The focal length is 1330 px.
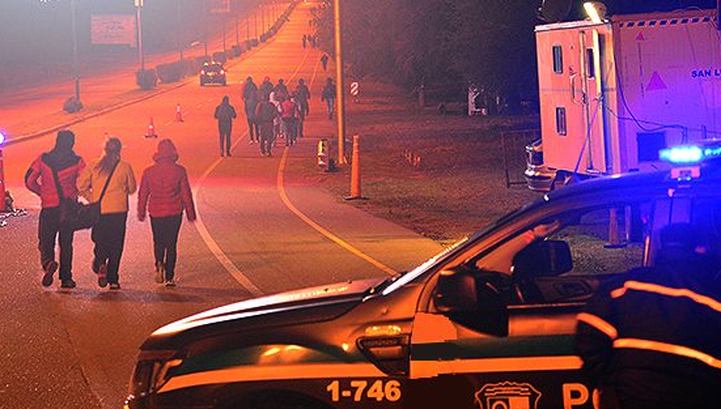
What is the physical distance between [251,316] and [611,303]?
1635 millimetres

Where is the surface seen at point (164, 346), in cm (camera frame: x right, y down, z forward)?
(-82, 60, 557)

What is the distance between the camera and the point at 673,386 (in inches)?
169

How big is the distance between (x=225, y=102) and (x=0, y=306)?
21.9m

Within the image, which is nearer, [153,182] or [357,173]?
[153,182]

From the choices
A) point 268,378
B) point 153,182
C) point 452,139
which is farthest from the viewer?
point 452,139

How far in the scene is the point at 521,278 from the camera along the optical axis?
5.57 meters

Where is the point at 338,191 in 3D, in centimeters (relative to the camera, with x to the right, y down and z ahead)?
(-45, -27, 2709)

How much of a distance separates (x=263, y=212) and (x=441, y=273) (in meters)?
17.8

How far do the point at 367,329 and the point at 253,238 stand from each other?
1377cm

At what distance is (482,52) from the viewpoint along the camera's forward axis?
3843 cm

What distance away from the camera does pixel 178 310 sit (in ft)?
41.0

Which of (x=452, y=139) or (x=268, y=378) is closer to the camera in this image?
(x=268, y=378)

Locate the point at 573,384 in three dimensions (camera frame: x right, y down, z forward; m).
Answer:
(0.78, 0.66, 4.83)

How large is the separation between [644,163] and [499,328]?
39.4ft

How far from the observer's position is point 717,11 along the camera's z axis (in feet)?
50.2

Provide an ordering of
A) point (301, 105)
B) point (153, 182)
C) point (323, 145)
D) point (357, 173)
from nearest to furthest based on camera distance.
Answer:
1. point (153, 182)
2. point (357, 173)
3. point (323, 145)
4. point (301, 105)

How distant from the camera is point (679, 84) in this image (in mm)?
16086

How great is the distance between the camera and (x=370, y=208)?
23.6 m

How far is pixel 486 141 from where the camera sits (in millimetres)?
39231

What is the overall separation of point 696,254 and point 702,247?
3.5 inches

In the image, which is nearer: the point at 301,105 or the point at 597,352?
the point at 597,352

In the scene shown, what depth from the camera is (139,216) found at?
14.4 m
